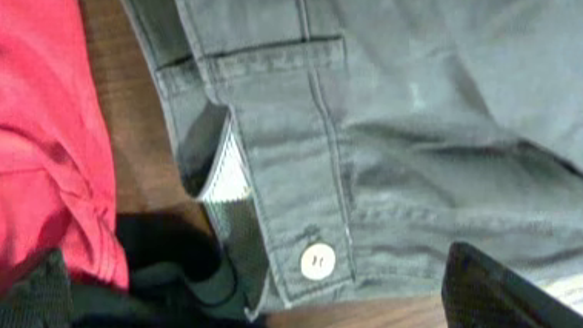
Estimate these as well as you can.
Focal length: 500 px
> Is the fingertip distance to the grey cloth seen at (x=533, y=139) shorter than 3.3 inches?
no
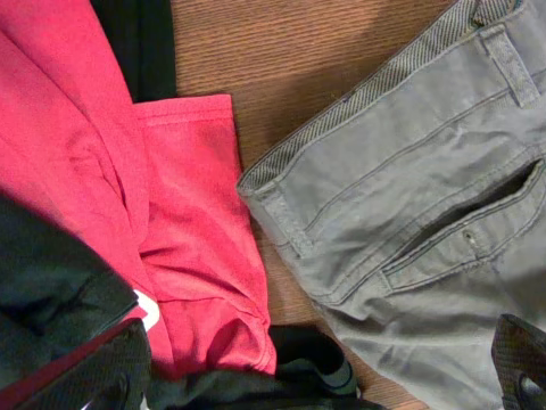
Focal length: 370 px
> Is the fingertip distance to the grey cloth seen at (x=471, y=198) shorter than 10 inches?
yes
